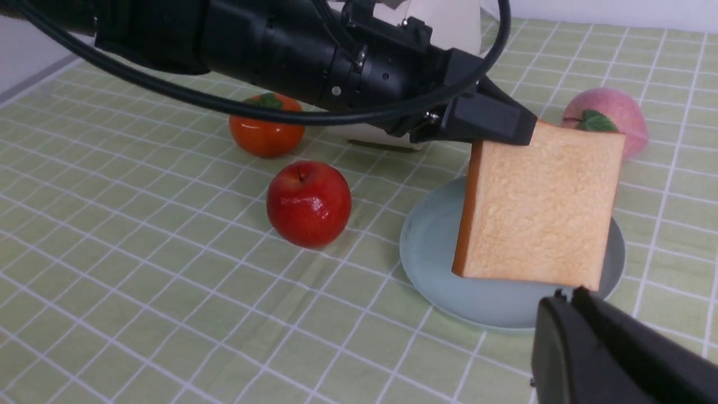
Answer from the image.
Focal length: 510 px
camera to the bread at (542, 186) distance pls
I need it in cm. Tell me briefly.
About 34 cm.
To pick up the bread at (542, 186), how wide is it across (cm)? Tell me briefly.
10 cm or so.
How distant is the plate at (495, 303) from the bread at (542, 186) (cm)? Tell me briefly.
About 12 cm apart.
